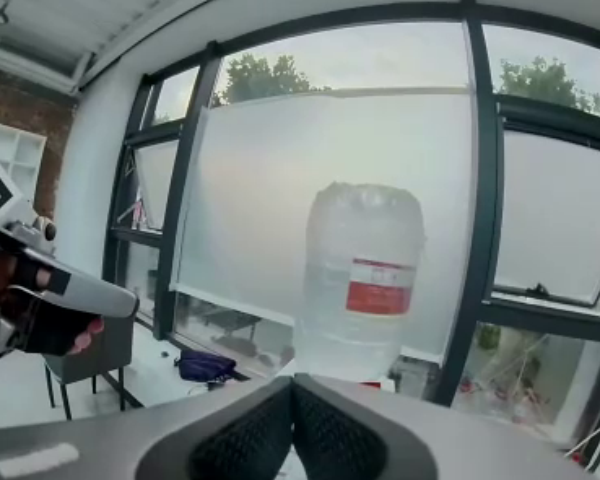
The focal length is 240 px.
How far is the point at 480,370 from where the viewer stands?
86.8 cm

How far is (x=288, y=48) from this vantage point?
4.415ft

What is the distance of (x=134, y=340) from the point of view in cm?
132.9

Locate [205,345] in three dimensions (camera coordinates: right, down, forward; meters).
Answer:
(-0.605, 0.677, 1.430)

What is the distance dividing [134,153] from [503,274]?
2.666 metres

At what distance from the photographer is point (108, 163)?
5.677ft

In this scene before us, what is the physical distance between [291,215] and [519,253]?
1059mm

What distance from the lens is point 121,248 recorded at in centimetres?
187.5

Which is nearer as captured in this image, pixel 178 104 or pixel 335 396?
pixel 335 396

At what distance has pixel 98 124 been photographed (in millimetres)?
1612

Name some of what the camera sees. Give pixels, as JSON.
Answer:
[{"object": "large clear bottle", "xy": [366, 269]}]

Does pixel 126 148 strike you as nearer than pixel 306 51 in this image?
No

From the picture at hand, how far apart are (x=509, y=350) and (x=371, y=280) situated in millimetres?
969

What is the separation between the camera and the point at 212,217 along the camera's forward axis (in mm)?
1422

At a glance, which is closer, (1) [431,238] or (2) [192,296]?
(1) [431,238]

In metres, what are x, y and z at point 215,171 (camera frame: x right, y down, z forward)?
(-0.517, -0.424, 1.441)

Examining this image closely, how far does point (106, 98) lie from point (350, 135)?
2085 mm

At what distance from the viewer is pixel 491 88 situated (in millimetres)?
811
